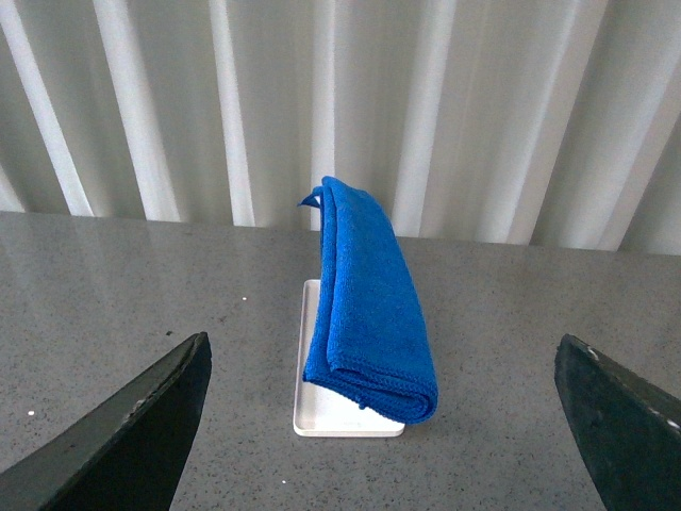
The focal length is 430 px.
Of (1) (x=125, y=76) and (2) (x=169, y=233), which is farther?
(2) (x=169, y=233)

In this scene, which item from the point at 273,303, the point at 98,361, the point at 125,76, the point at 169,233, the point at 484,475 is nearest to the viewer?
the point at 484,475

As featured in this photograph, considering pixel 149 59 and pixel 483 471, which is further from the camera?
pixel 149 59

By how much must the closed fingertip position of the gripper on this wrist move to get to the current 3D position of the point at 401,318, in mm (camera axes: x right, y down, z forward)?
(40, 24, 238)

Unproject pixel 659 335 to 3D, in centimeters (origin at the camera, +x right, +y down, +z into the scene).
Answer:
(41.4, 9.6, 54.5)

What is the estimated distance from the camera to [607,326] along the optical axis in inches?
21.93

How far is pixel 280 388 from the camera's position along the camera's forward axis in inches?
17.49

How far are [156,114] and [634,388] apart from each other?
0.704 m

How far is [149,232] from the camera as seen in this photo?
0.713 metres

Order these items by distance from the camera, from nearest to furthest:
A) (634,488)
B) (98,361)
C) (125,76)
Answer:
(634,488) < (98,361) < (125,76)

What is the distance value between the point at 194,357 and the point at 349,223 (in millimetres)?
341

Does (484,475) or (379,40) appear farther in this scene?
(379,40)

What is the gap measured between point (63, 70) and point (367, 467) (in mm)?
695

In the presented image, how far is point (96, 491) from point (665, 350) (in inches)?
25.18

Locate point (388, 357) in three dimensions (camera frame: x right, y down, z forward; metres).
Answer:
(0.035, 0.068, 0.304)

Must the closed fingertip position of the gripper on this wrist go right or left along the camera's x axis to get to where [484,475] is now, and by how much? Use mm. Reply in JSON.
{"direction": "right", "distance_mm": 118}

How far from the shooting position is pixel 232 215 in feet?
2.463

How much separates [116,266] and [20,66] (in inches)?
12.66

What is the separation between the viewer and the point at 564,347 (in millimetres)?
97

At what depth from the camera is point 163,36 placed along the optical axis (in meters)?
0.603

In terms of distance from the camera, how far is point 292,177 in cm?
72.7

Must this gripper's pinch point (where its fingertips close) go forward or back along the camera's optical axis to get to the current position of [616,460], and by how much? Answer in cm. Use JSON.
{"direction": "back", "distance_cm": 2.1}

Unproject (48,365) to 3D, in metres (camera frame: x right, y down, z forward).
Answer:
(-0.317, 0.113, 0.457)

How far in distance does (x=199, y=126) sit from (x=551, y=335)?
608 mm

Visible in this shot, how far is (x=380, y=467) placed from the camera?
1.221 ft

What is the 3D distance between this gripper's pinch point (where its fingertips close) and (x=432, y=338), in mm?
440

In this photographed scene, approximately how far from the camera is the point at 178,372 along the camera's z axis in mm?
82
